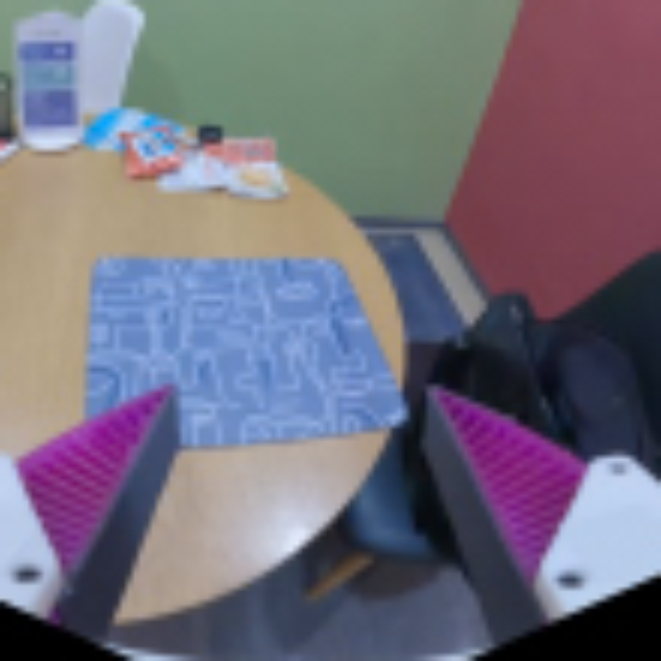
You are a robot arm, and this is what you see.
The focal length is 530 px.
Question: So which is further, point (435, 627) or the round wooden table located at (51, 303)?
Answer: point (435, 627)

Question: Which is farther away in this picture, point (501, 525) or the white jug-like container located at (75, 69)?
Answer: white jug-like container located at (75, 69)

Question: distance from camera to the blue patterned mouse mat located at (249, 339), in cm?
Answer: 54

Question: Depth estimate for point (525, 495), please. Answer in cm.
Answer: 11

Question: Estimate the camera's range to point (9, 471). Answer in cm.
Answer: 10

Question: depth from camera for point (321, 39)
Answer in cm.
Answer: 142

Question: how far is it the white jug-like container located at (75, 69) to the round wooden table located at (51, 303)
Answer in cm.
Answer: 37

Question: Please determine how far apart the blue patterned mouse mat located at (249, 339) and point (525, 495) are. Answer in cm.
Answer: 45

